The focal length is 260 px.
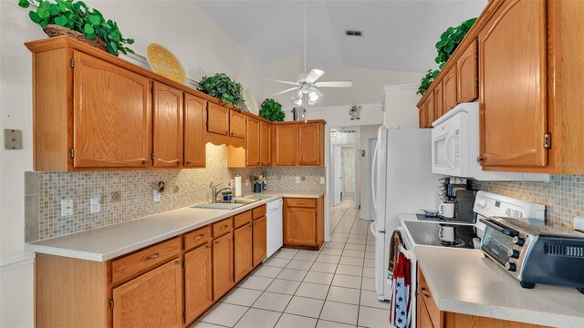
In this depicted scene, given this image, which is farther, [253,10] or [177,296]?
[253,10]

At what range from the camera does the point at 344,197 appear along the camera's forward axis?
9797 mm

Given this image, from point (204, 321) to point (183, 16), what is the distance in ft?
10.4

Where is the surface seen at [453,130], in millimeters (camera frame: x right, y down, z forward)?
(1049, -216, 1680)

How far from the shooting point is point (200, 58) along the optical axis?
10.6ft

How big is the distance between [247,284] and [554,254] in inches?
107

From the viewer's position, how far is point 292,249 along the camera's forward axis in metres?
4.25

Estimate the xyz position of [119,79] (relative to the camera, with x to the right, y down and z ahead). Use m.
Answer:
(-1.20, -0.59, 1.80)

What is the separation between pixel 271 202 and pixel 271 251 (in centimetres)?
70

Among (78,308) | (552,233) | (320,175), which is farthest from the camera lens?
(320,175)

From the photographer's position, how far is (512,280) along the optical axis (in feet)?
3.72

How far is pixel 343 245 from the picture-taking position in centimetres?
444

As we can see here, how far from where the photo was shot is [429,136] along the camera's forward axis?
101 inches

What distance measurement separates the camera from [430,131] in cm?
256

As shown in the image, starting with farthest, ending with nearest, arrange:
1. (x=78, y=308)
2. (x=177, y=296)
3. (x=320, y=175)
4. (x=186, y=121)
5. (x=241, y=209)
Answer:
(x=320, y=175) → (x=241, y=209) → (x=186, y=121) → (x=177, y=296) → (x=78, y=308)

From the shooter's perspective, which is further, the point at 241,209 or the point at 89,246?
the point at 241,209

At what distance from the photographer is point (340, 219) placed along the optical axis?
6.44 m

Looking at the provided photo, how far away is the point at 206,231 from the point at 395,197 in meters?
1.86

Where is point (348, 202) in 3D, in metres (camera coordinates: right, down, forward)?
(1.94, 1.34, 8.98)

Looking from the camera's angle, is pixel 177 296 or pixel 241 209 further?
pixel 241 209

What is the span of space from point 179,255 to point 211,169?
158 cm

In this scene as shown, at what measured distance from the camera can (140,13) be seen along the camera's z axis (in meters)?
2.37

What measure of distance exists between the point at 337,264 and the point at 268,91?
3.33 m
